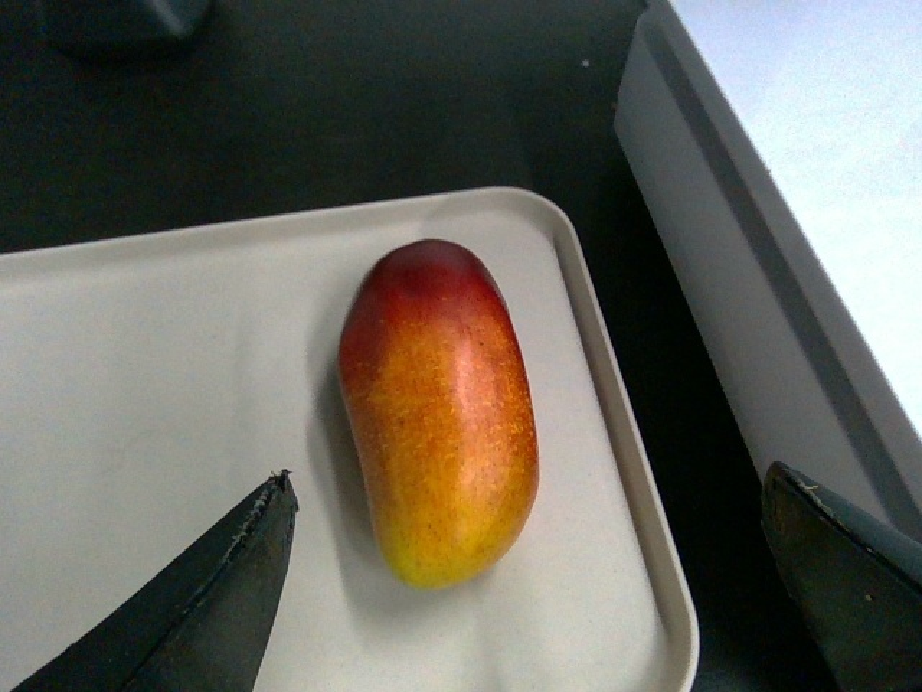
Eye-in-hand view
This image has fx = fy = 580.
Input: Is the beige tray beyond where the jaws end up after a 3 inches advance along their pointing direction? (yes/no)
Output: yes
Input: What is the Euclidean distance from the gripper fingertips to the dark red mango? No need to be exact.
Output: ~3 inches
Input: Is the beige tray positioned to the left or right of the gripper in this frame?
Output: left
